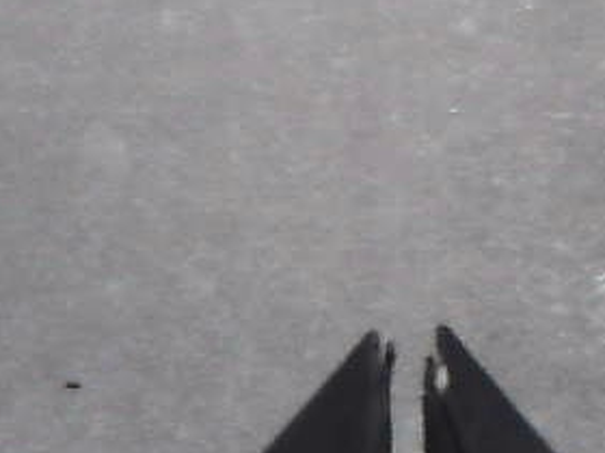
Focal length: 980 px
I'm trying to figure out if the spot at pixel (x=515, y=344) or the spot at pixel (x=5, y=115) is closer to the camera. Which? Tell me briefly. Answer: Should be the spot at pixel (x=515, y=344).
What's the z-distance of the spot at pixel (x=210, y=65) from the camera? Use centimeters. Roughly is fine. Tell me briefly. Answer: Maybe 39 cm.
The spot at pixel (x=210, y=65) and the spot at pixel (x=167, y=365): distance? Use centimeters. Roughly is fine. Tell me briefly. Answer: About 15 cm.
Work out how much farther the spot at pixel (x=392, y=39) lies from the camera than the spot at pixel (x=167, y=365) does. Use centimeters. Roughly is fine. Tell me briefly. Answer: 13 cm behind.
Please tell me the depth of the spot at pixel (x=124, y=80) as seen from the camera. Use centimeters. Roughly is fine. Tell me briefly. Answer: The spot at pixel (x=124, y=80) sits about 38 cm away.
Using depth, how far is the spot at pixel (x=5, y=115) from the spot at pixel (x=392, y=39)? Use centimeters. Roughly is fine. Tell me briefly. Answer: 15 cm
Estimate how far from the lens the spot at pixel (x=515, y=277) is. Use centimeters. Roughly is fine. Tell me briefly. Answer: I'd say 29 cm.
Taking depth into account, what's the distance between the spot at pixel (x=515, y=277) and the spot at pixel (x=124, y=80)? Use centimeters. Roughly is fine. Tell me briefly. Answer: That's roughly 17 cm.
